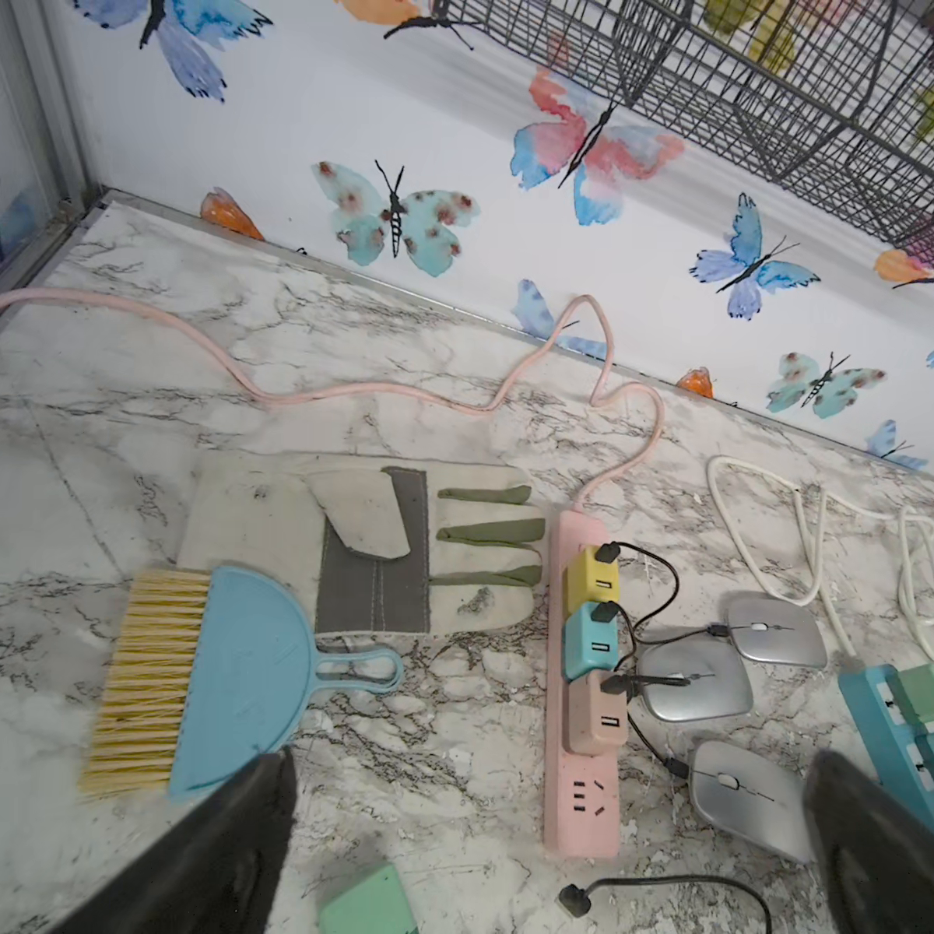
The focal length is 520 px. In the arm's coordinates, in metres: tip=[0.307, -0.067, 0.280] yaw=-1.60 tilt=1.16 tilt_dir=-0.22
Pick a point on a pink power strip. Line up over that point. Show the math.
Pink power strip: at (581, 808)
Spot straight below the gripper: (347, 862)
Gap right in the image ≈ 0.133 m
Gap up in the image ≈ 0.027 m
Image right, in the arm's axes = (cos(yaw), sin(yaw)) = (cos(-1.60), sin(-1.60)) = (-0.029, -1.000)
Image up, in the arm's axes = (-sin(yaw), cos(yaw)) = (1.000, -0.029)
Move = gap right · image right + gap up · image up = 0.133 · (-0.029, -1.000) + 0.027 · (1.000, -0.029) = (0.023, -0.134) m
Goal = tip + move = (0.307, -0.067) + (0.023, -0.134) = (0.330, -0.201) m
Length of the move = √(0.023² + (-0.134)²) = 0.136 m
Lined up to begin with (within 0.02 m)? 0.136 ≥ 0.02, so no
